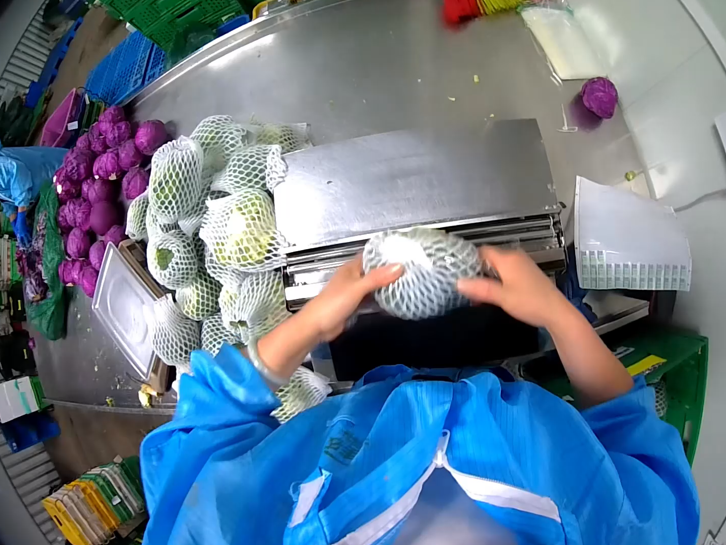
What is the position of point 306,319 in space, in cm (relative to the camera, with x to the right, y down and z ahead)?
(-6.4, 5.2, 34.3)

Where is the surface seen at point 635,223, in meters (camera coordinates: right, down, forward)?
(0.590, -0.111, 0.481)

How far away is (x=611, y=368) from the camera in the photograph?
0.881 feet

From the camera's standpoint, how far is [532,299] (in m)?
0.285

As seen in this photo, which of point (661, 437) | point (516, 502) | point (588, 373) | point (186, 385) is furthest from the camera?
point (186, 385)

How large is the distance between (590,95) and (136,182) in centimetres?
123.5

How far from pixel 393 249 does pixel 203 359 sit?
0.845 feet

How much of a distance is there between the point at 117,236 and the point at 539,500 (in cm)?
104.1

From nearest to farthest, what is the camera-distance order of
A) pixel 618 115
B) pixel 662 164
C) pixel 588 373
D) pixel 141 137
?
1. pixel 588 373
2. pixel 662 164
3. pixel 618 115
4. pixel 141 137

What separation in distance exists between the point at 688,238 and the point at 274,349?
0.788 meters

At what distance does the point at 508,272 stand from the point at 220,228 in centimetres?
47.7

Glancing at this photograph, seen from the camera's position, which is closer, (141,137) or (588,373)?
(588,373)

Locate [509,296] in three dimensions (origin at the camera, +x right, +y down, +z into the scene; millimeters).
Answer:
(146, 25, 288)

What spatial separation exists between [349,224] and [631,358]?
2.171 feet

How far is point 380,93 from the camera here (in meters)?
0.662

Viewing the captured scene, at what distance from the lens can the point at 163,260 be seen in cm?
54.7

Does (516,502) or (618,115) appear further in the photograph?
(618,115)

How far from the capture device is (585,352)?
10.94 inches

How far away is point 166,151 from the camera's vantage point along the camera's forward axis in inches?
18.87

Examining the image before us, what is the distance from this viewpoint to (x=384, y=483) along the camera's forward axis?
16.7 centimetres

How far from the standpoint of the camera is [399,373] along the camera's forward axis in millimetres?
501

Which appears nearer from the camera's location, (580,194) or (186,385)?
(186,385)

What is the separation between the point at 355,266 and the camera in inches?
14.56
